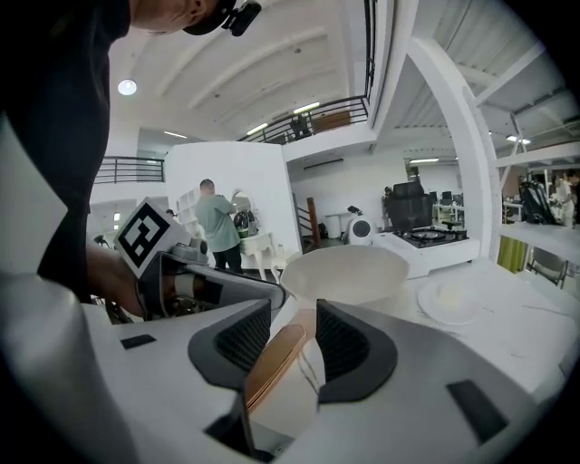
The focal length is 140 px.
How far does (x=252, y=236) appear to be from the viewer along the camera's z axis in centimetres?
193.0

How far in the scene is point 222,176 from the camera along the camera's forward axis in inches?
90.30

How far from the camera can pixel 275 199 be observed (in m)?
2.026

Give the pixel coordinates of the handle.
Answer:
[277,362]

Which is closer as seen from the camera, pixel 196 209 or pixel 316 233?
pixel 196 209

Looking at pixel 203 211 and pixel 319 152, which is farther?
pixel 319 152

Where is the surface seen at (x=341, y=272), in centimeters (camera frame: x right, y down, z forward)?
(15.9, 12.2, 40.5)

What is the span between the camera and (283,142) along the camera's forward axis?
11.387 feet

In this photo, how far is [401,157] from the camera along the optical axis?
10.390 feet

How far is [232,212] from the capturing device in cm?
163.9

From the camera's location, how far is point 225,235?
63.32 inches

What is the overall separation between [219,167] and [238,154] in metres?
0.491

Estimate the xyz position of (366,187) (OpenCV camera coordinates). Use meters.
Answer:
(2.310, -1.405, 3.725)

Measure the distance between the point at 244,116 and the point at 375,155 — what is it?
5.866m

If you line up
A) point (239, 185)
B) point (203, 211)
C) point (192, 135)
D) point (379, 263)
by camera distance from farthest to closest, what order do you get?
point (192, 135) > point (239, 185) > point (203, 211) > point (379, 263)

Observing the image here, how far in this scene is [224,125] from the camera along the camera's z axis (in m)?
5.287

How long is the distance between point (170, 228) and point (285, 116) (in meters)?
7.491

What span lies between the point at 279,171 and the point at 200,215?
1250 millimetres
